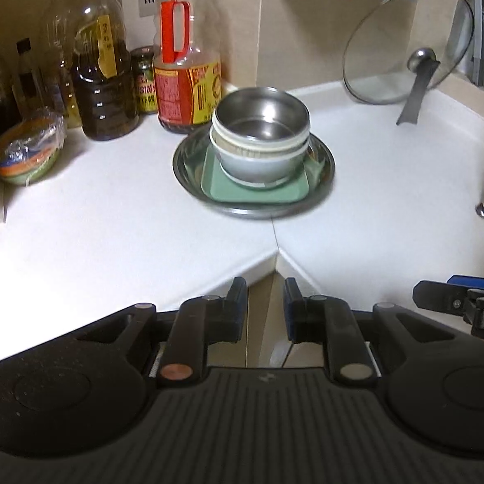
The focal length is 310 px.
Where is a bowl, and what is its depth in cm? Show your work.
Location: (254, 172)
Opposite edges: (217, 158), (300, 164)
Span in pixels = sqrt((300 - 217)^2 + (164 - 158)^2) = 83 px
True span ≈ 10.2 cm
Distance = focal length * true span / span in pixels = 310 * 10.2 / 83 = 38.1 cm
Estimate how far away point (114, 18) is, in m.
0.369
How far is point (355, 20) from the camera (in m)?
0.491
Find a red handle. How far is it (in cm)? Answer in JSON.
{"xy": [170, 55], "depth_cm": 39.5}
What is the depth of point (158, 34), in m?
0.391
